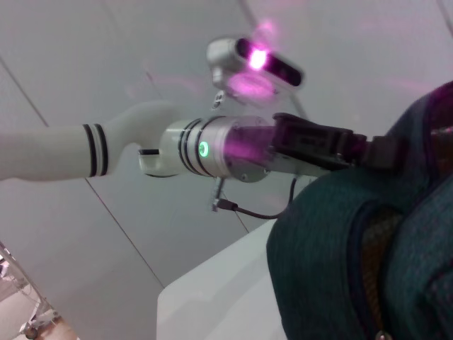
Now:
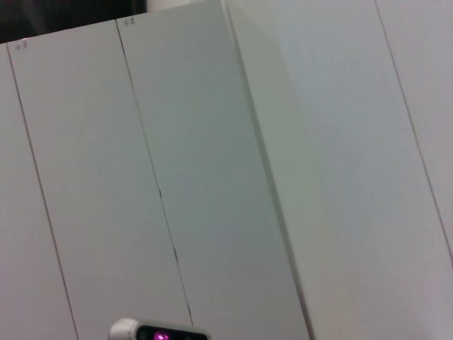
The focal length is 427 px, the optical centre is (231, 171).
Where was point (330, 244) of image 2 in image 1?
[324, 52]
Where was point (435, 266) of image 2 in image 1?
[429, 24]
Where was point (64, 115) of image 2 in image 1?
[19, 12]
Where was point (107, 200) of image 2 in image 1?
[96, 88]
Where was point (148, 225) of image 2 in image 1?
[145, 101]
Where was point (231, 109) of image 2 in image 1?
out of view
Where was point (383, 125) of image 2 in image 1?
out of view
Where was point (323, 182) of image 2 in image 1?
out of view
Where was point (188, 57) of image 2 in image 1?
out of view
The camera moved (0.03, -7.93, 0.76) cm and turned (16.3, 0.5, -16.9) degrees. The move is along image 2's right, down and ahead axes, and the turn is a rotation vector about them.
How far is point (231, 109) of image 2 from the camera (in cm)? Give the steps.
Same point in image 1: out of view, so can't triangulate
Depth ≈ 133.7 cm
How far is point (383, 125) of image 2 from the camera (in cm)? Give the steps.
Same point in image 1: out of view, so can't triangulate
Depth ≈ 65.2 cm
